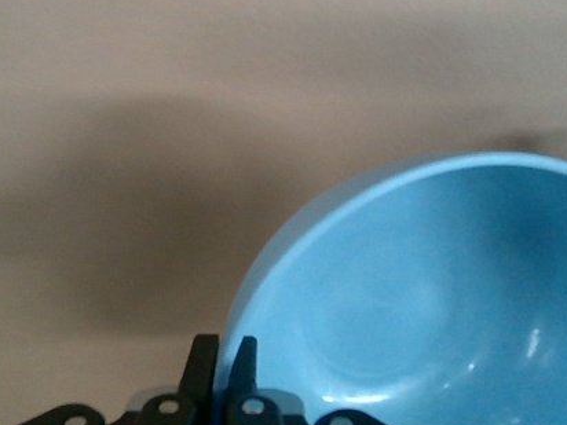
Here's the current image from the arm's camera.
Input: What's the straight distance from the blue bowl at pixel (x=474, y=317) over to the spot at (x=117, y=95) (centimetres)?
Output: Roughly 18.3 centimetres
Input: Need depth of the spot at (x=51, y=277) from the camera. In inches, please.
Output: Roughly 11.1 inches
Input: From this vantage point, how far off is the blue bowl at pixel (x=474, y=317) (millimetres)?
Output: Roughly 191 millimetres
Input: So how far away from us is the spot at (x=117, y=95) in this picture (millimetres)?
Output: Roughly 251 millimetres
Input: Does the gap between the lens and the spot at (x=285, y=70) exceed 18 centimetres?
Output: Yes
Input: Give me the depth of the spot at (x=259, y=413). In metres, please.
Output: Roughly 0.119 metres
